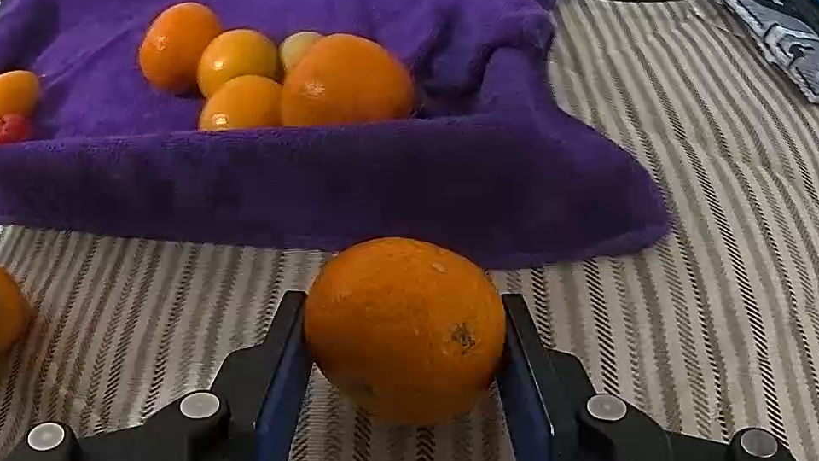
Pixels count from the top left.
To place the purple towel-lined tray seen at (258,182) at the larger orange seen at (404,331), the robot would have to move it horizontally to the right in the image.
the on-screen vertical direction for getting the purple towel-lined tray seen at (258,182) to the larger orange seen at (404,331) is down
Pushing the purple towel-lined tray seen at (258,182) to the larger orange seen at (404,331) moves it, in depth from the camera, closer
